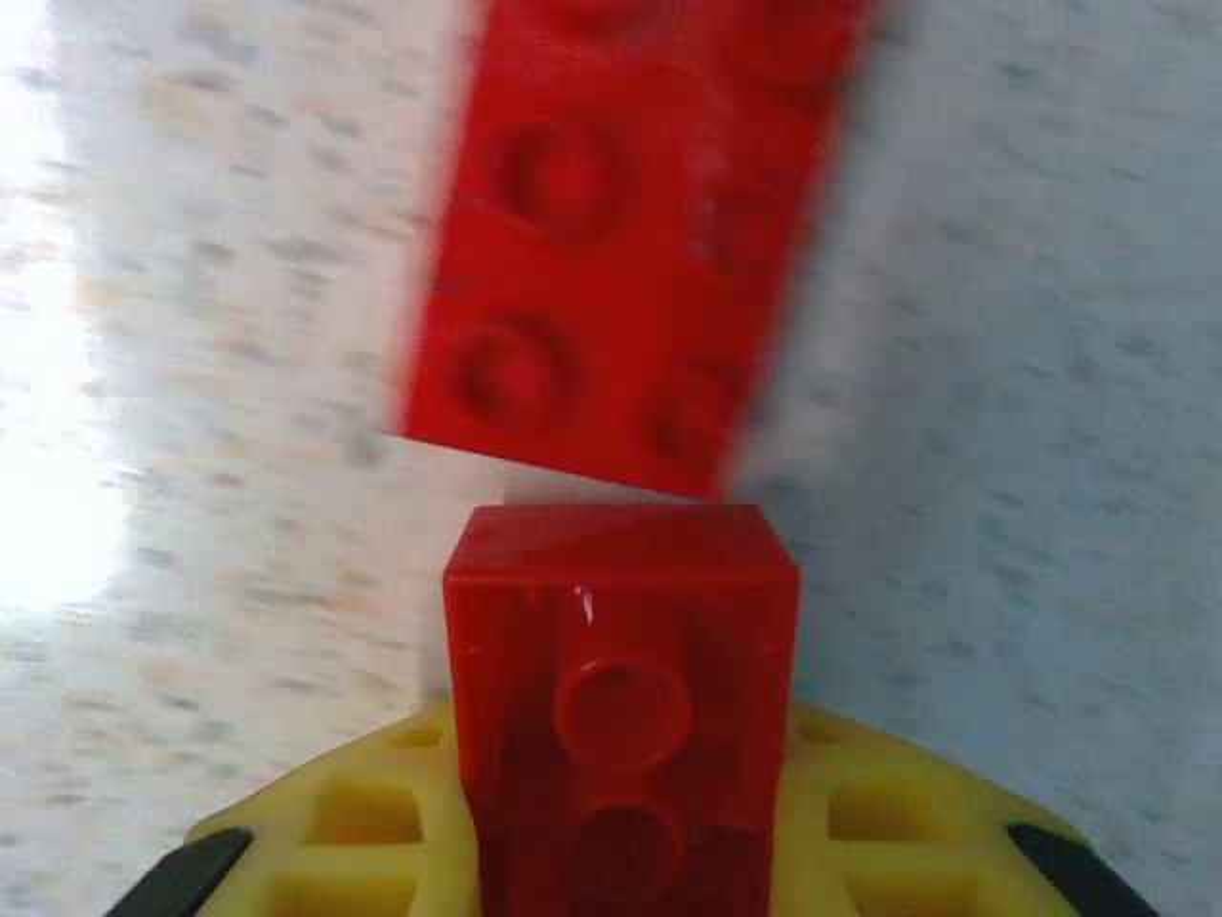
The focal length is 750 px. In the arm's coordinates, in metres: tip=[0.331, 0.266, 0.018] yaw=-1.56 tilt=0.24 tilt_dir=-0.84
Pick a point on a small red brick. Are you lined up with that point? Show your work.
Small red brick: pixel (623, 669)
Where the gripper would land: (624, 743)
Offset right in the picture ≈ -0.004 m
Offset up in the picture ≈ 0.025 m
Picture right, in the arm's axes = (cos(yaw), sin(yaw)) = (cos(-1.56), sin(-1.56)) = (0.011, -1.000)
Picture up, in the arm's axes = (-sin(yaw), cos(yaw)) = (1.000, 0.011)
Move = offset right × picture right + offset up × picture up = -0.004 × (0.011, -1.000) + 0.025 × (1.000, 0.011) = (0.025, 0.004) m
New position = tip + move = (0.331, 0.266) + (0.025, 0.004) = (0.356, 0.270) m
Length of the move = √(0.025² + 0.004²) = 0.025 m
Lined up (within 0.02 m)? 0.025 ≥ 0.02, so no
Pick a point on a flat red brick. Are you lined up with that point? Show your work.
Flat red brick: pixel (611, 230)
Where the gripper would land: (624, 743)
Offset right in the picture ≈ -0.002 m
Offset up in the picture ≈ 0.061 m
Picture right, in the arm's axes = (cos(yaw), sin(yaw)) = (cos(-1.56), sin(-1.56)) = (0.011, -1.000)
Picture up, in the arm's axes = (-sin(yaw), cos(yaw)) = (1.000, 0.011)
Move = offset right × picture right + offset up × picture up = -0.002 × (0.011, -1.000) + 0.061 × (1.000, 0.011) = (0.061, 0.003) m
New position = tip + move = (0.331, 0.266) + (0.061, 0.003) = (0.392, 0.269) m
Length of the move = √(0.061² + 0.003²) = 0.061 m
Lined up (within 0.02 m)? 0.061 ≥ 0.02, so no
